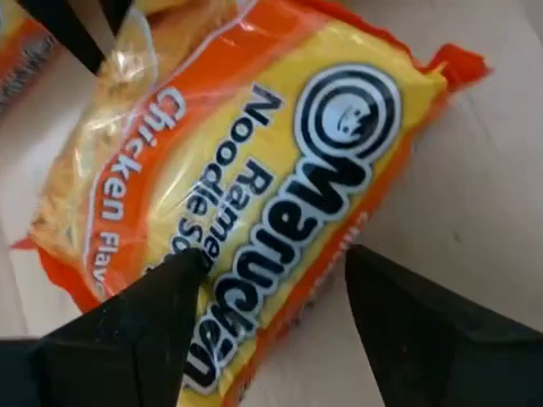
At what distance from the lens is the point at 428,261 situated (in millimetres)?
113

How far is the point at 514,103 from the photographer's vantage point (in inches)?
4.07

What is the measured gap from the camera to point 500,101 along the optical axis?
0.343 ft

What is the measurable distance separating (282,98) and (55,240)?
0.10 meters

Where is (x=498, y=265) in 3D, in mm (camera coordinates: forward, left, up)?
(106, -62, -17)

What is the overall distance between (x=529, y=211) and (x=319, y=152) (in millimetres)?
60

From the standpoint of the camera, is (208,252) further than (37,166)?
No

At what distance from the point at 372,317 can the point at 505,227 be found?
4.6 cm

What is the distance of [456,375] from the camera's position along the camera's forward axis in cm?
6.4

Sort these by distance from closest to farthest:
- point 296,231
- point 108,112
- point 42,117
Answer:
point 296,231
point 108,112
point 42,117

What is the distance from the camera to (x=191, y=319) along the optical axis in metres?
0.09

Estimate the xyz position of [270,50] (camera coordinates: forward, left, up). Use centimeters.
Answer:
(9.4, 0.0, 3.9)

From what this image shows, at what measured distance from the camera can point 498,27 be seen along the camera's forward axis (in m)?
0.10

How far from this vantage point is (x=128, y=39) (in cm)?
11.5

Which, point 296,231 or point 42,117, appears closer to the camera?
point 296,231

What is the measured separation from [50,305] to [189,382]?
11.9 centimetres

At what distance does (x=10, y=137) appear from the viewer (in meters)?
0.18

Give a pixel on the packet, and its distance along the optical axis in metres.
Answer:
(249, 170), 0.094 metres
